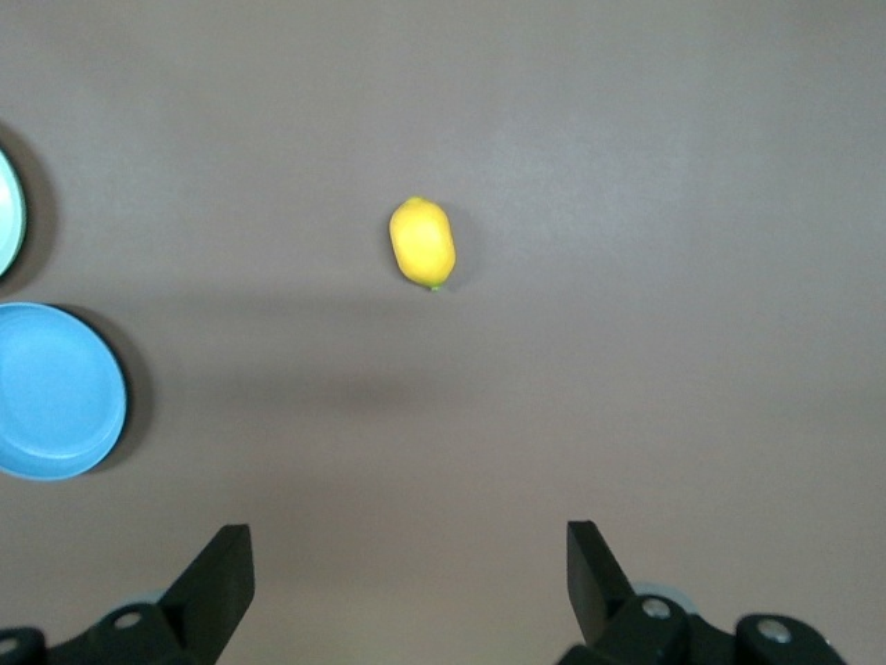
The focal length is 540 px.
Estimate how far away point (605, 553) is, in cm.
12.9
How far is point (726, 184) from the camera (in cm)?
54.1
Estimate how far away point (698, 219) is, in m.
0.548
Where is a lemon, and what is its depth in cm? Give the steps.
Location: (422, 243)
Endpoints: (412, 198), (433, 290)
Span in pixels = sqrt((433 - 412)**2 + (290 - 198)**2) = 94 px
Real span ~ 9.2 cm
Distance from the camera = focal length * real span / span in pixels = 540 * 9.2 / 94 = 52.9 cm
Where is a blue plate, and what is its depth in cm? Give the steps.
Location: (62, 387)
Endpoints: (62, 312), (62, 478)
Span in pixels = 478 - 312 = 166 px
Real span ~ 19.0 cm
Distance from the camera = focal length * real span / span in pixels = 540 * 19.0 / 166 = 61.8 cm
